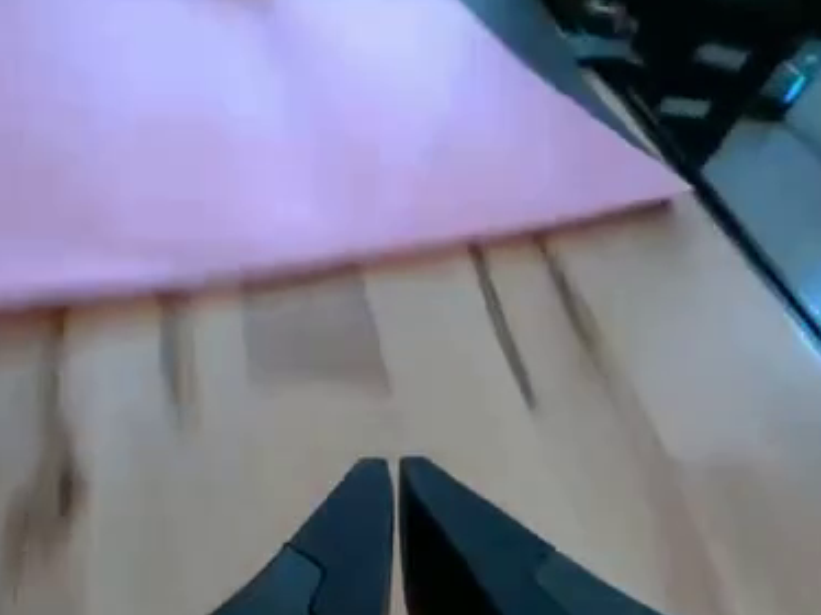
For a straight-on approach to the pink sheet near (268, 130), what lateral and vertical repositioning does the gripper need first?
Options: right by 3.1 centimetres, down by 4.3 centimetres | left by 3.1 centimetres, down by 4.3 centimetres | right by 3.1 centimetres, up by 4.3 centimetres | left by 3.1 centimetres, up by 4.3 centimetres
=> left by 3.1 centimetres, up by 4.3 centimetres
How far away along the pointing direction is the pink sheet near (268, 130) from the gripper fingertips?
Options: 21.4 centimetres | 4.6 centimetres | 9.9 centimetres
=> 21.4 centimetres
